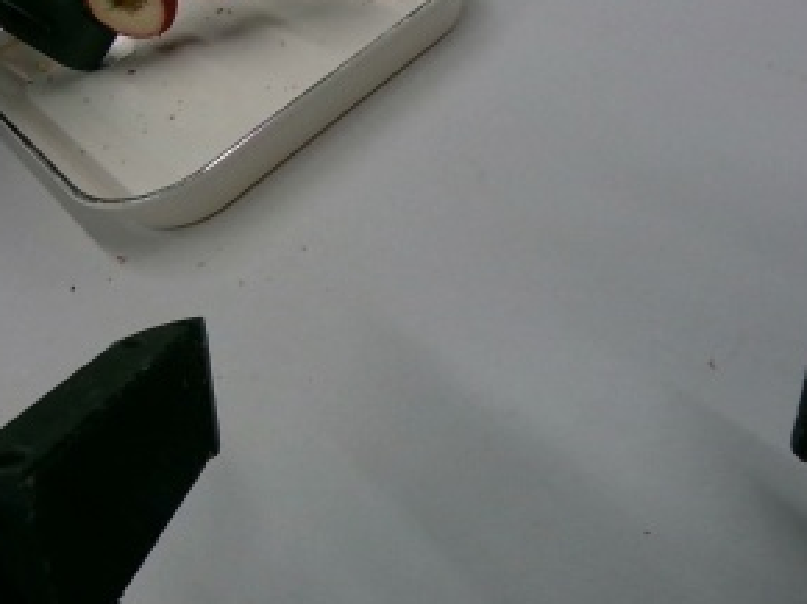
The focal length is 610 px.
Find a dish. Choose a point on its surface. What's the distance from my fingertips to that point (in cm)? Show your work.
Where the fingertips would meet: pixel (494, 329), depth ≈ 11.2 cm
Dish: pixel (318, 87), depth ≈ 16.9 cm
Forward = object depth - fingertip depth = 16.9 - 11.2 = 5.7 cm
Right of the fingertips ≈ -4.5 cm
Down from the fingertips ≈ -6.4 cm
Total distance = √(forward² + right² + down²) = √(5.7² + (-4.5)² + (-6.4)²) = 9.7 cm
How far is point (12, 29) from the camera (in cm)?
20.9
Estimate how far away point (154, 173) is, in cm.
18.7
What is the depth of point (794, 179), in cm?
14.4
